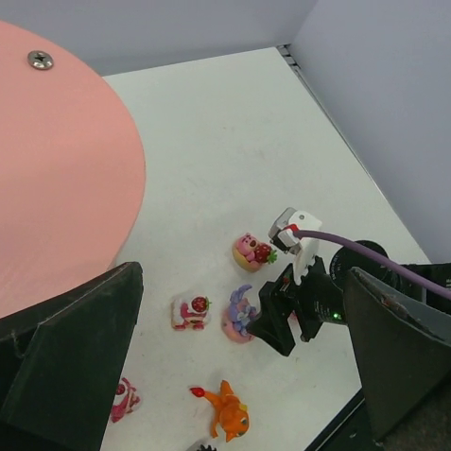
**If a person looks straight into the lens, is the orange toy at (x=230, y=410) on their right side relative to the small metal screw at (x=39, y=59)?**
no

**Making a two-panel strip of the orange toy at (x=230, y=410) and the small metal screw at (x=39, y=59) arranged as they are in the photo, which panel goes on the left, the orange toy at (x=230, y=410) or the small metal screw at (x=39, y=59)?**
the small metal screw

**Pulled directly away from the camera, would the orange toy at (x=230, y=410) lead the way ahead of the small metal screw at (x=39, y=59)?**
yes

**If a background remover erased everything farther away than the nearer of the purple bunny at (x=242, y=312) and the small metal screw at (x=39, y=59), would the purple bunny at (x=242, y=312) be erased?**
yes

